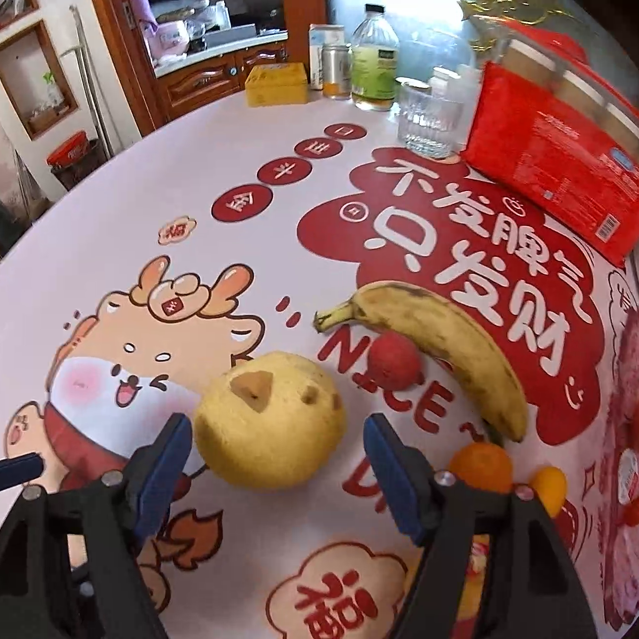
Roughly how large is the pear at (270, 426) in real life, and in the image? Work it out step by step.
Actual span ≈ 6.2 cm
Endpoints: (243, 363), (296, 485)
Span in the image = √((296 − 243)² + (485 − 363)²) = 133 px
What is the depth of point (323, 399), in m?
0.123
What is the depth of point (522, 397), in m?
0.133
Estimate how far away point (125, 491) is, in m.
0.069
